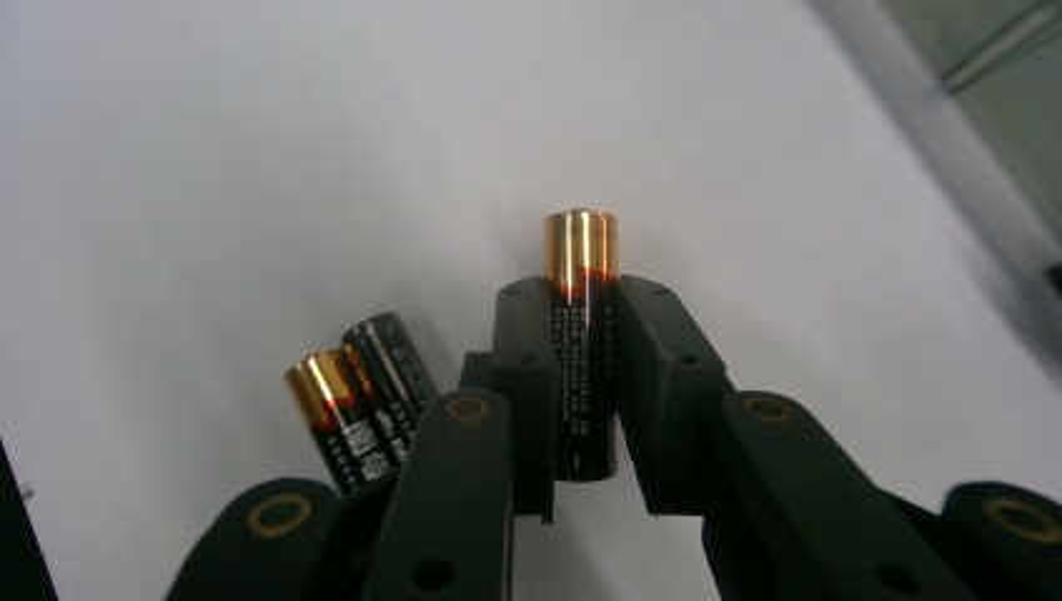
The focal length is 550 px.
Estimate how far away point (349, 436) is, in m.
0.113
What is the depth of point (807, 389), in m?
0.123
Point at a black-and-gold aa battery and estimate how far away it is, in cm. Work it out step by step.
Position in the image: (579, 231)
Edge pixels: (578, 209), (593, 479)
Apparent span = √((593 − 578)² + (479 − 209)²) = 270 px
Real span ≈ 4.7 cm
Distance from the camera = focal length × real span ÷ apparent span = 550 × 4.7 ÷ 270 = 9.6 cm
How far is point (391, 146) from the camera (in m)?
0.137
